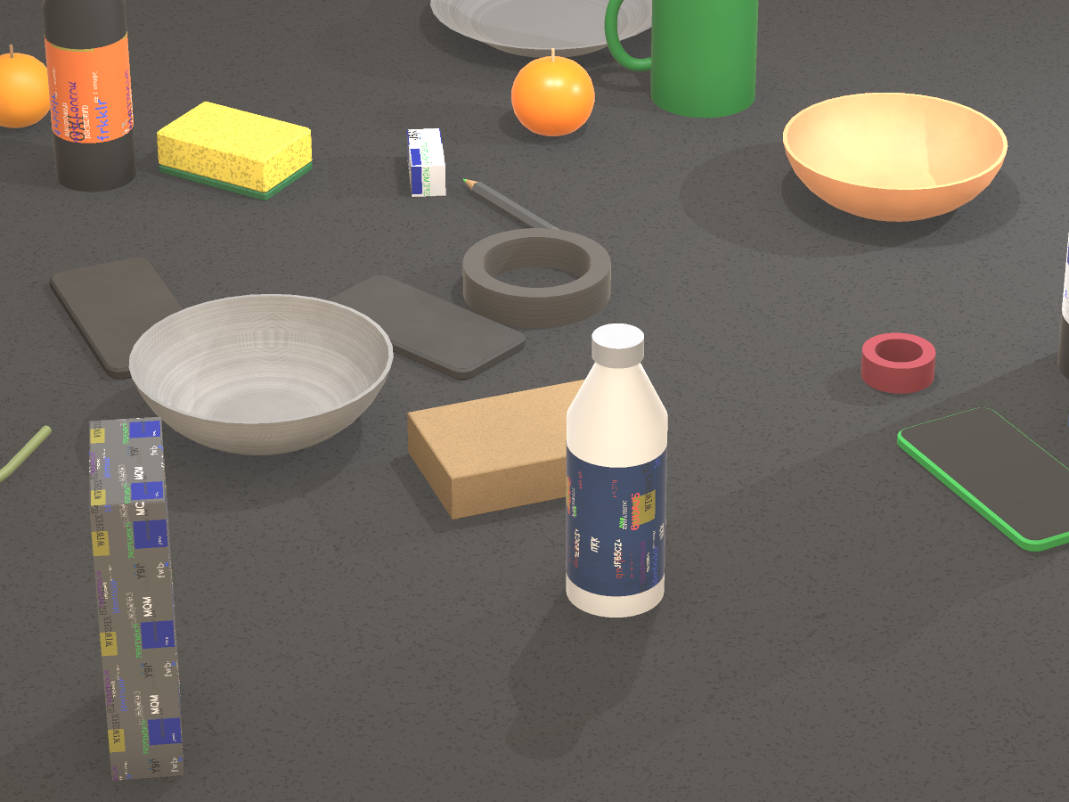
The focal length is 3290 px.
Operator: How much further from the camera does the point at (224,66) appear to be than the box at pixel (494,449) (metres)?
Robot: 0.57 m
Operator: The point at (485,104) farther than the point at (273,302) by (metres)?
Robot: 0.38 m
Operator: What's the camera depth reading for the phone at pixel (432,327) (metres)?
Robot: 2.24 m
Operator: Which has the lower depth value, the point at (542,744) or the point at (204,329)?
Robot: the point at (542,744)
